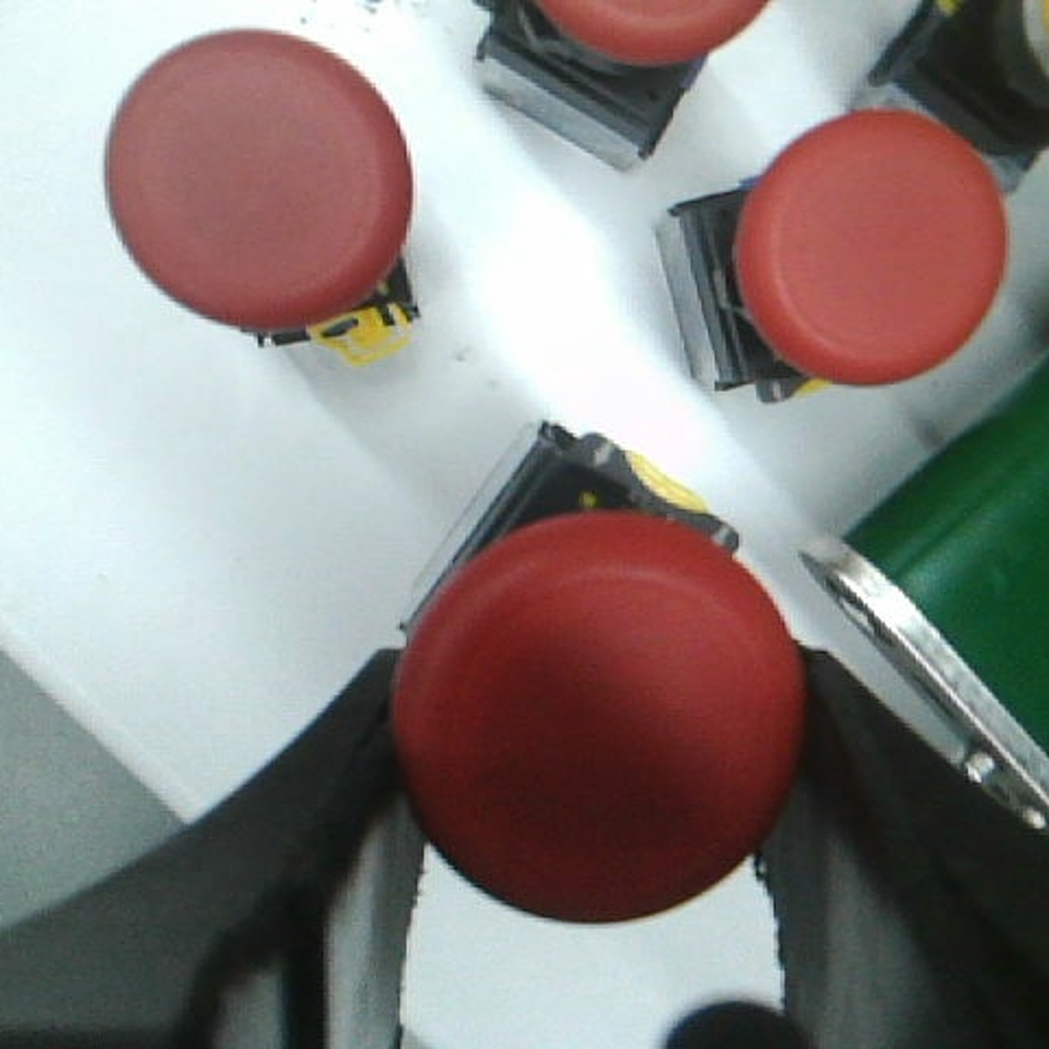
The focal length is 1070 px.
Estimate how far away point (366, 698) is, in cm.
10.9
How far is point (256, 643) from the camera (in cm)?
21.8
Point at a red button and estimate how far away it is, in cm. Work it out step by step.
Location: (599, 700)
Endpoints: (418, 812), (781, 620)
Apparent size = sqrt((781 - 418)^2 + (812 - 620)^2) = 411 px
True size: about 4.0 cm
Distance from the camera = focal length * true size / apparent size = 1070 * 4.0 / 411 = 10.4 cm
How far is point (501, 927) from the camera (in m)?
0.230
